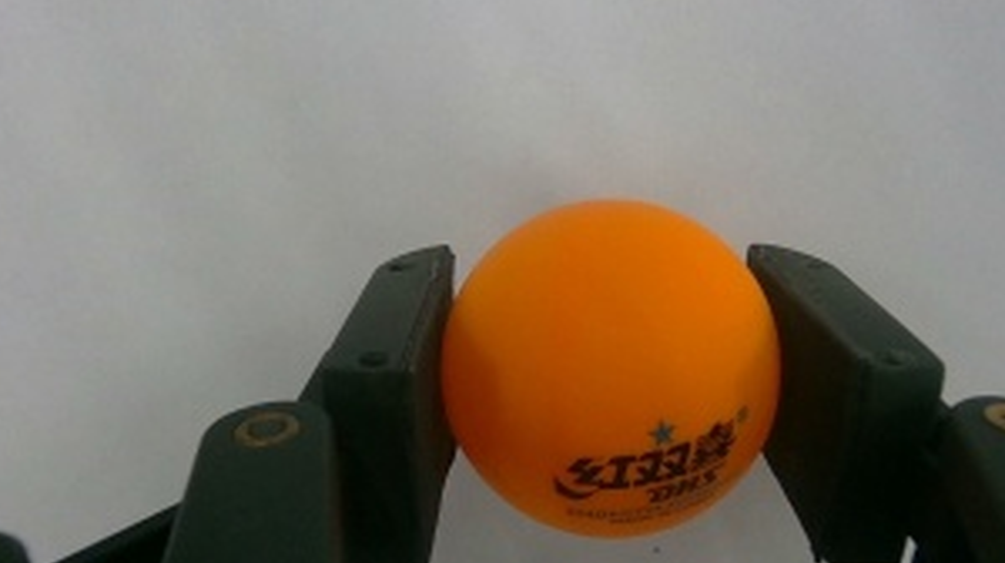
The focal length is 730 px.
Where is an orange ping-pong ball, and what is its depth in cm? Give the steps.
Location: (611, 363)
Opposite edges: (611, 202), (611, 534)
Size in pixels = 534 - 202 = 332 px
Physical size ≈ 4.0 cm
Distance = focal length * physical size / size in pixels = 730 * 4.0 / 332 = 8.8 cm
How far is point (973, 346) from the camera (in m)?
0.120
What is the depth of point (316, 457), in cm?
6.9
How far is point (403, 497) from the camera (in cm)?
7.9
